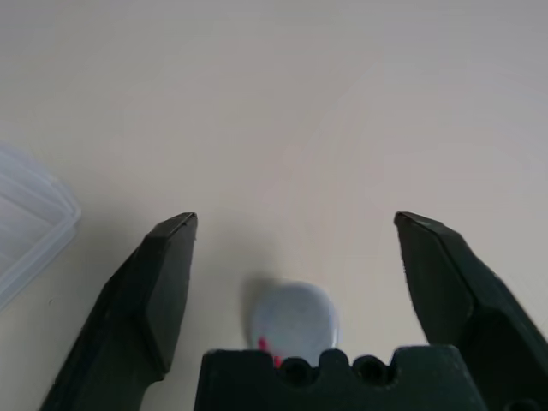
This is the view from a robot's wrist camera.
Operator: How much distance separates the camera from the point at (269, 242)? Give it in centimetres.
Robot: approximately 22.9 cm
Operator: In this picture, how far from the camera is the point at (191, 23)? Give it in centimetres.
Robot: approximately 37.7 cm
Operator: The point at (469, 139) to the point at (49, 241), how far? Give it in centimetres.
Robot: approximately 38.6 cm
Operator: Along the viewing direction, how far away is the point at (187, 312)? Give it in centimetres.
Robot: approximately 19.1 cm
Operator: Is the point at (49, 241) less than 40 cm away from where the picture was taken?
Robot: yes
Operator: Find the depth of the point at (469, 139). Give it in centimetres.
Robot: approximately 35.3 cm
